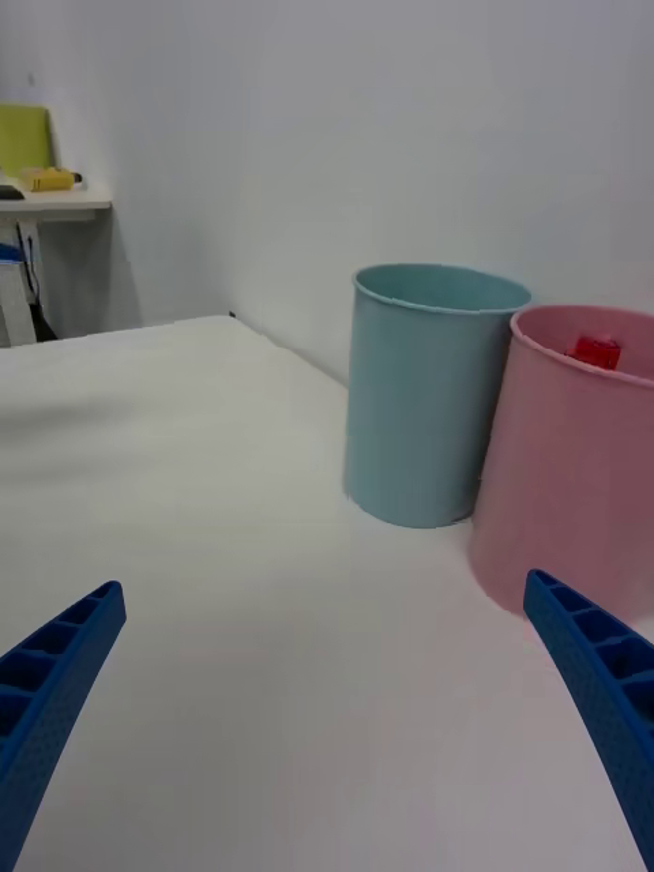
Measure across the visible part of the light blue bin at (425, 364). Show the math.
Physical size ≈ 26.5 cm
Opposite edges: (379, 517), (448, 267)
Size in the image = sqrt((448 - 379)^2 + (517 - 267)^2) = 259 px
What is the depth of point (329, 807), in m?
0.31
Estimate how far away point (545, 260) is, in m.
0.50
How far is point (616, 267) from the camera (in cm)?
45.1
